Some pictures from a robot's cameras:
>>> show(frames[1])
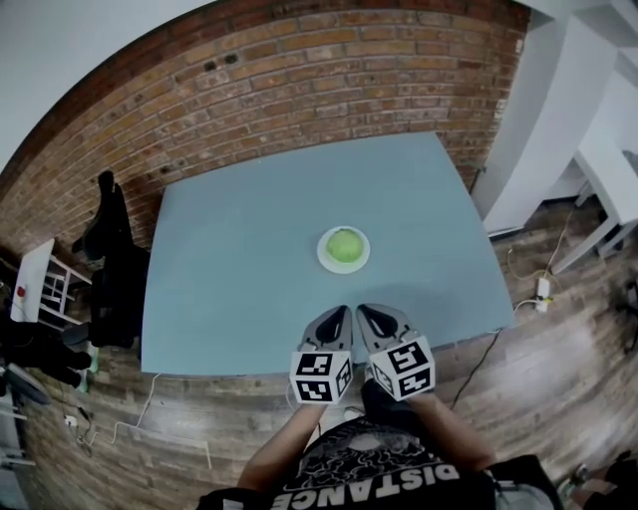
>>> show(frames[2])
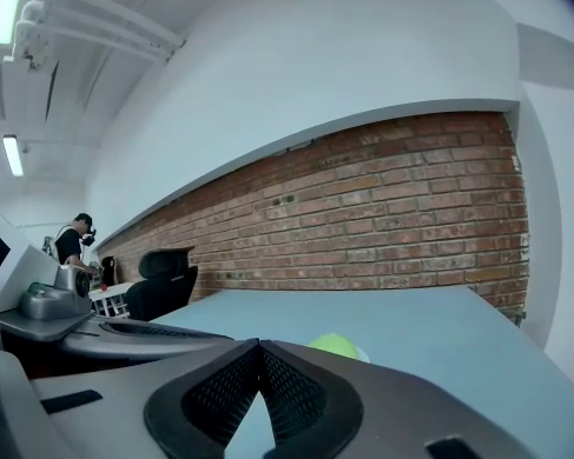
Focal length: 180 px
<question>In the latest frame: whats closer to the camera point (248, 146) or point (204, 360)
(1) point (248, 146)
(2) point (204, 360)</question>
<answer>(2)</answer>
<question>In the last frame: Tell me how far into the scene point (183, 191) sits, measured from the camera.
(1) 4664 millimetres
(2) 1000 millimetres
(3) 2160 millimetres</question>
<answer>(2)</answer>
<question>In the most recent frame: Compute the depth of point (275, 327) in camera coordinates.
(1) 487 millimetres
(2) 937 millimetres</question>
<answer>(1)</answer>
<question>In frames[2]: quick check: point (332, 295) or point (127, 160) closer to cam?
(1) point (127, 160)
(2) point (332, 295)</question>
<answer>(2)</answer>
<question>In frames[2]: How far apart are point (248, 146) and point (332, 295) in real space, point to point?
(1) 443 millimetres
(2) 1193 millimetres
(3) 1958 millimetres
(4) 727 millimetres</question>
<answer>(4)</answer>
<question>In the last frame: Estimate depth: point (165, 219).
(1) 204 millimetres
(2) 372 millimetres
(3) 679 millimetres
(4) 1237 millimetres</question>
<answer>(4)</answer>
